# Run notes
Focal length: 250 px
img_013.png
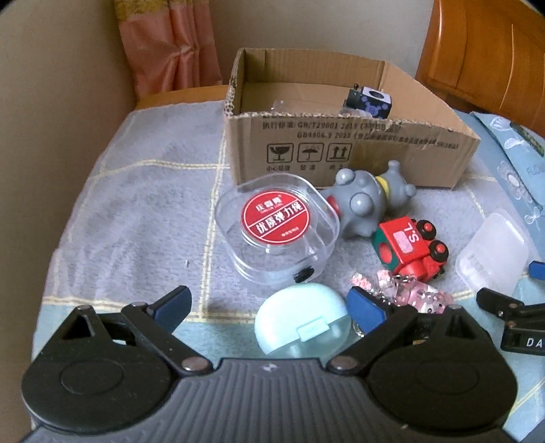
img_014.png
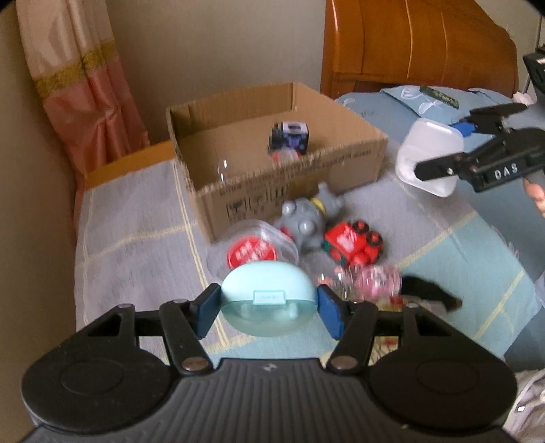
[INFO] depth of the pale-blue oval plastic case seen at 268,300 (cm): 12
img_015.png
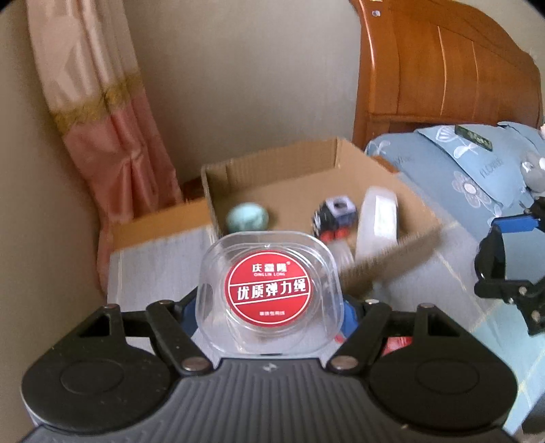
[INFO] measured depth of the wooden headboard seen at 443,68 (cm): 63
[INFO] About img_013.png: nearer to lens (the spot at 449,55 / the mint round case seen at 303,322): mint round case seen at 303,322
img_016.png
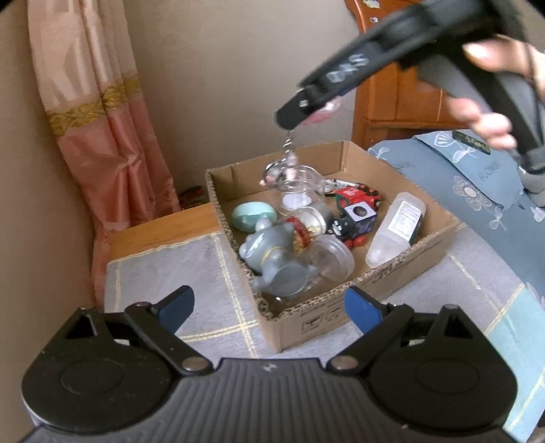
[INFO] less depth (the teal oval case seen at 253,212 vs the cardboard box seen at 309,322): cardboard box
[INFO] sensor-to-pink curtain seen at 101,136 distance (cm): 41
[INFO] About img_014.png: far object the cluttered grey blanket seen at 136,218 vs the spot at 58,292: spot at 58,292
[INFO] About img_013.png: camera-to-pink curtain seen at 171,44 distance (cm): 44
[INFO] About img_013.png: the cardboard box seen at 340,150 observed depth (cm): 19
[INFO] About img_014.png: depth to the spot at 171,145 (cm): 40
